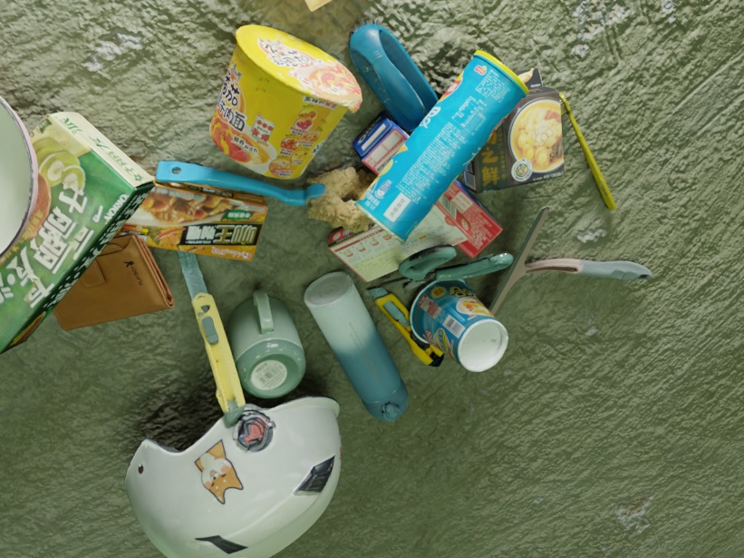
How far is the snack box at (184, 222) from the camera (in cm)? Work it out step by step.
Edge pixels: (132, 214), (260, 233)
Real size parallel to the image plane ≈ 14.4 cm
Size in pixels = √((260 − 132)² + (233 − 214)²) = 129 px
Focal length ≈ 830 px
Depth = focal length × real size ÷ size in pixels = 830 × 14.4 ÷ 129 = 92.7 cm
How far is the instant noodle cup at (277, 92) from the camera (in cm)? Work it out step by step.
Edge pixels: (235, 39), (362, 102)
Real size parallel to the image plane ≈ 14.5 cm
Size in pixels = √((362 − 235)² + (102 − 39)²) = 142 px
Depth = focal length × real size ÷ size in pixels = 830 × 14.5 ÷ 142 = 84.8 cm
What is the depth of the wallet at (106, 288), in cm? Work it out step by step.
Edge pixels: (53, 314), (170, 289)
Real size parallel to the image plane ≈ 13.1 cm
Size in pixels = √((170 − 53)² + (314 − 289)²) = 120 px
Depth = focal length × real size ÷ size in pixels = 830 × 13.1 ÷ 120 = 90.6 cm
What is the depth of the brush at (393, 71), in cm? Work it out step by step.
Edge pixels: (357, 28), (423, 117)
Real size parallel to the image plane ≈ 12.1 cm
Size in pixels = √((423 − 357)² + (117 − 28)²) = 111 px
Depth = focal length × real size ÷ size in pixels = 830 × 12.1 ÷ 111 = 90.5 cm
